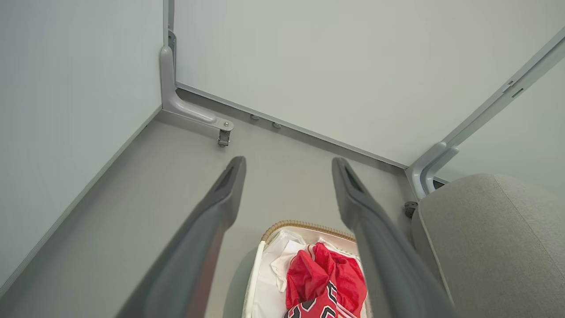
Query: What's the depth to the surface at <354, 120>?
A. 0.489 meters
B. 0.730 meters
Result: B
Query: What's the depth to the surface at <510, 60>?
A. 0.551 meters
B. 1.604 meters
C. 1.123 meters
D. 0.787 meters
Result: A
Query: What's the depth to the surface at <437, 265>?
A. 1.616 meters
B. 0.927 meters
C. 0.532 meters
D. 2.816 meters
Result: C
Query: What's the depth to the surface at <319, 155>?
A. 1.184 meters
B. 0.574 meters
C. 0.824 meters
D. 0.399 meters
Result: C
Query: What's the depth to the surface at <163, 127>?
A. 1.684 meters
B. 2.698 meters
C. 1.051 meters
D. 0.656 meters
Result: D
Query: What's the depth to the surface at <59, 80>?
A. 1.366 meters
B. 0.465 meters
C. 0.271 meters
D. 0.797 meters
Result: C
